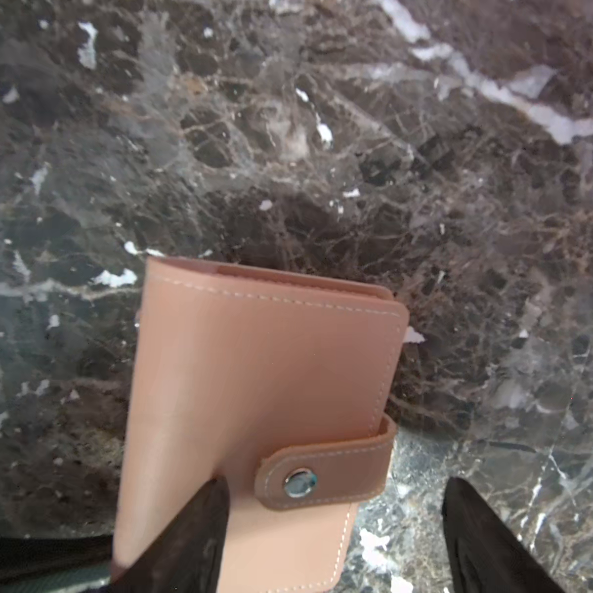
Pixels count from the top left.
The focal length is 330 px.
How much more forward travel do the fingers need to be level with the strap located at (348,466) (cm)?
0.9 cm

